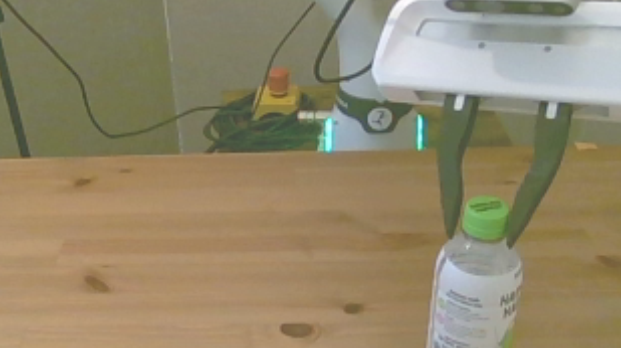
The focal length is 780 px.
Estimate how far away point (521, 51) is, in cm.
53.5
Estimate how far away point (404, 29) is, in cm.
57.5
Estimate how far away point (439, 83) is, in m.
0.55
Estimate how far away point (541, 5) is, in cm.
52.8
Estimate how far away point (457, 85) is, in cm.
54.9
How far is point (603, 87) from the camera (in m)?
0.51
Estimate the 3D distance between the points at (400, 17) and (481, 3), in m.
0.06
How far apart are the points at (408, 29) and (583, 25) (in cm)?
11.9
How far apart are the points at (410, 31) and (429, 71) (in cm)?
3.7
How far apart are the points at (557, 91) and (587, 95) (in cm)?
1.9
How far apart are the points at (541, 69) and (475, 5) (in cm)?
6.9
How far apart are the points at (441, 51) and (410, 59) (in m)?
0.02
